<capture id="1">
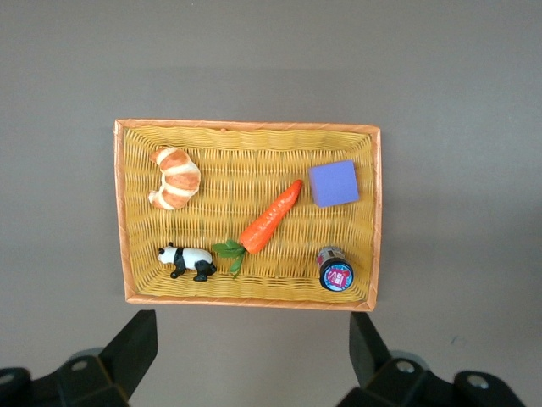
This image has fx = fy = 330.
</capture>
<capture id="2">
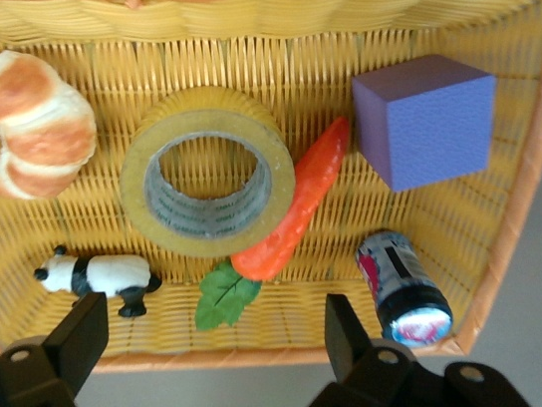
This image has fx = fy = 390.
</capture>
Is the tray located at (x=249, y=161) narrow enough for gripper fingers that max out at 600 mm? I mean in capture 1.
Yes.

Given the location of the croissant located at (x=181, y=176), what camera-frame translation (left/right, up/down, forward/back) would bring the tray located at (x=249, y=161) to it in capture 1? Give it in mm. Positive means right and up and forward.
-100, -28, -44

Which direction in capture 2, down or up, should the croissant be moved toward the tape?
down

